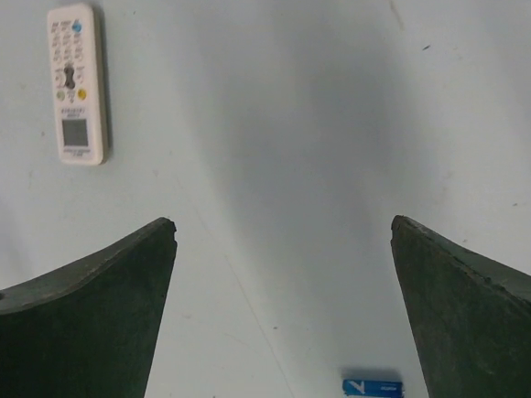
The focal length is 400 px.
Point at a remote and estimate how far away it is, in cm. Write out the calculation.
Location: (74, 38)
Edge pixels: (71, 6), (82, 164)
Apparent span = sqrt((82 - 71)**2 + (164 - 6)**2) = 158 px
Physical span ~ 12.8 cm
Distance from the camera = focal length * physical span / apparent span = 400 * 12.8 / 158 = 32.4 cm
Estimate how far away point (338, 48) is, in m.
0.258
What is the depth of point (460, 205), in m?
0.243
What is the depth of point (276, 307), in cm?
30.5
